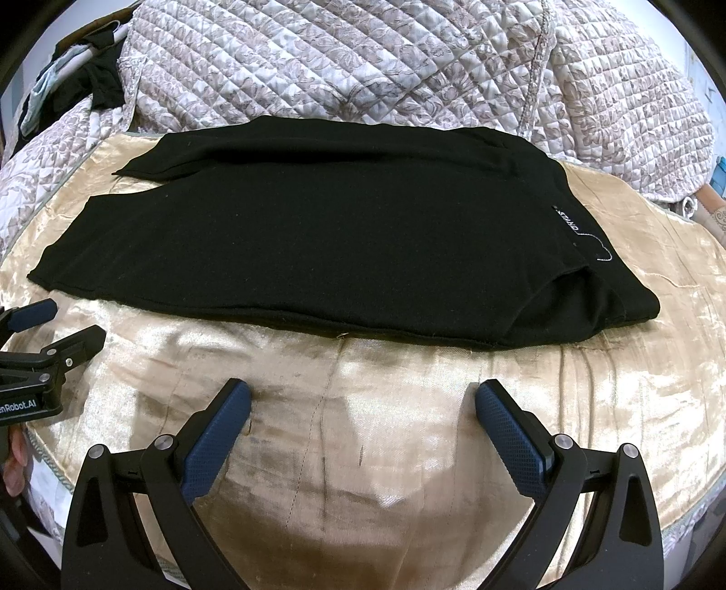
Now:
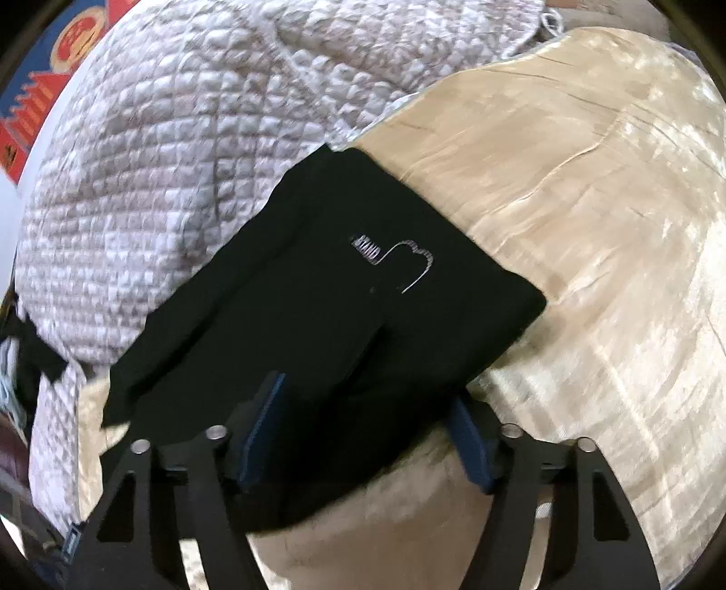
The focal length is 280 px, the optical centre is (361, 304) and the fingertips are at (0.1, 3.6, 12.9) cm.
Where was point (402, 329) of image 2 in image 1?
[599, 276]
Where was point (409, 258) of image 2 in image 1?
[599, 246]
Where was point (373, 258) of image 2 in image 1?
[574, 229]
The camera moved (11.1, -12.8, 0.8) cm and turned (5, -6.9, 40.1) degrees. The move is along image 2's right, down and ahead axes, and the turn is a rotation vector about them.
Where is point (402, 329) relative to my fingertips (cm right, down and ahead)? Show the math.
Same point in image 1: (599, 276)
Lens distortion: too large to triangulate
Estimated depth ≈ 12.0 cm
Right of the camera = (x - centre x) × depth / focal length = (402 - 361) × 12.0 / 280 = 1.8 cm
Down from the camera = (y - centre y) × depth / focal length = (329 - 304) × 12.0 / 280 = 1.1 cm
Offset = (right, down, depth) - fingertips = (1.8, 1.1, 12.0) - (0.1, 3.6, 12.9) = (1.7, -2.5, -0.9) cm
Between the fingers? no
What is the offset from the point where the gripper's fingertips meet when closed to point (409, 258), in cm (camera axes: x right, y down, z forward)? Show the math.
Same point in image 1: (599, 246)
Lens distortion: too large to triangulate
Estimated depth ≈ 14.1 cm
Right of the camera = (x - centre x) × depth / focal length = (409 - 361) × 14.1 / 280 = 2.4 cm
Down from the camera = (y - centre y) × depth / focal length = (258 - 304) × 14.1 / 280 = -2.3 cm
Offset = (right, down, depth) - fingertips = (2.4, -2.3, 14.1) - (0.1, 3.6, 12.9) = (2.3, -5.9, 1.2) cm
Between the fingers? no
